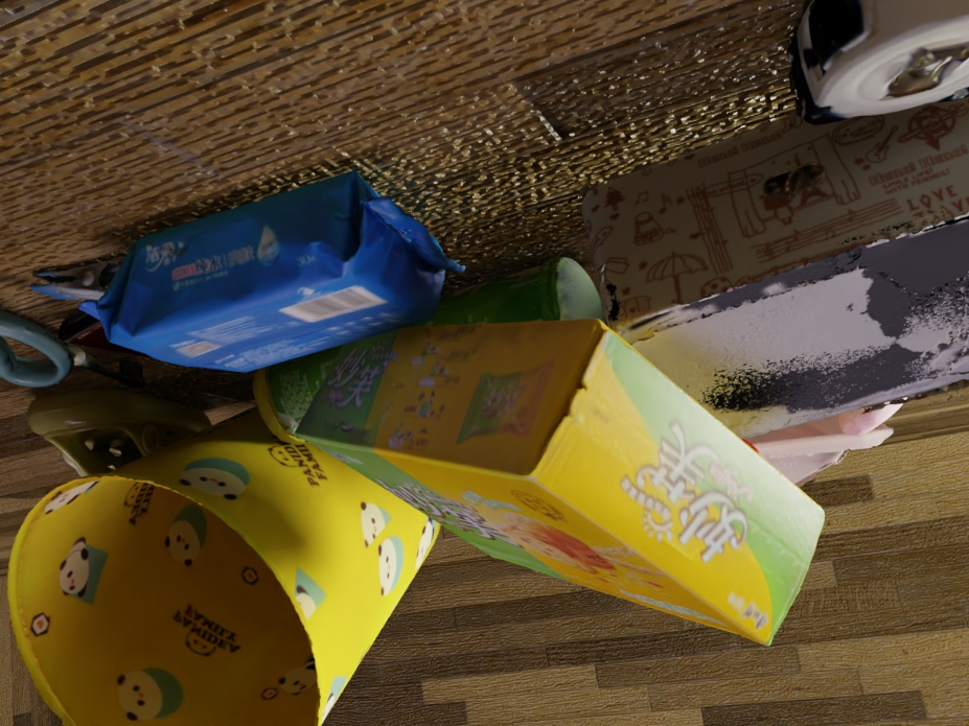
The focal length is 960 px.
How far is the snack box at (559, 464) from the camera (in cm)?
46.1
